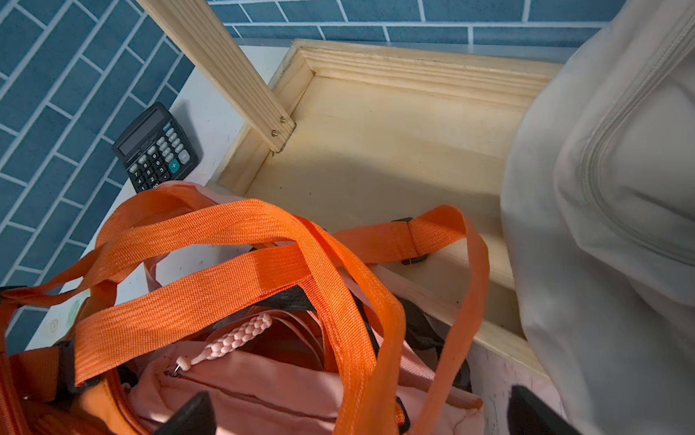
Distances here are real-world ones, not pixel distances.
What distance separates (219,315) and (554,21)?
429mm

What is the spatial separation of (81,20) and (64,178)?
24.3 cm

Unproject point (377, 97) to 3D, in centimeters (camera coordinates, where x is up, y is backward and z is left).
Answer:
(14.4, -39.4, -3.9)

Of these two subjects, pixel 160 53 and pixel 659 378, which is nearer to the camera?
pixel 659 378

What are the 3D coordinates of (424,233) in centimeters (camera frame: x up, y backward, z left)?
(-1.5, -28.8, -7.5)

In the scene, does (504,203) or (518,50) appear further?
(518,50)

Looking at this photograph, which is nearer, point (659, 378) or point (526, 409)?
point (526, 409)

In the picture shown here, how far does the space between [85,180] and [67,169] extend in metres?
0.031

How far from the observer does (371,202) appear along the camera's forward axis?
34.3 centimetres

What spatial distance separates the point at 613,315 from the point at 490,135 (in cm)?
19.4

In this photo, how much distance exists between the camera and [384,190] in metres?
0.342

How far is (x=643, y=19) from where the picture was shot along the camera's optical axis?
172mm

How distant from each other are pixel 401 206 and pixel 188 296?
217mm

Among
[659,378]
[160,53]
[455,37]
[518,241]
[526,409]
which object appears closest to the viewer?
[526,409]

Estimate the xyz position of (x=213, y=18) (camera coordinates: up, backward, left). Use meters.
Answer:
(0.181, -0.305, 0.131)

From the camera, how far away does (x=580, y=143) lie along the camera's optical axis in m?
0.209

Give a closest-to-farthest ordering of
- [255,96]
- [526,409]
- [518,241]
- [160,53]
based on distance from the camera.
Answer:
[526,409], [518,241], [255,96], [160,53]

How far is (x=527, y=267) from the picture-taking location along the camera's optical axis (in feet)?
0.741

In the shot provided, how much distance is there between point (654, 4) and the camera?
0.545 feet

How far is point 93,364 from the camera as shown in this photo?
0.644 feet

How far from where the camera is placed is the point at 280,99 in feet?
1.379

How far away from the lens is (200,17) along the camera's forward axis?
295 mm

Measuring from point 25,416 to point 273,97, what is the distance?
0.353 m
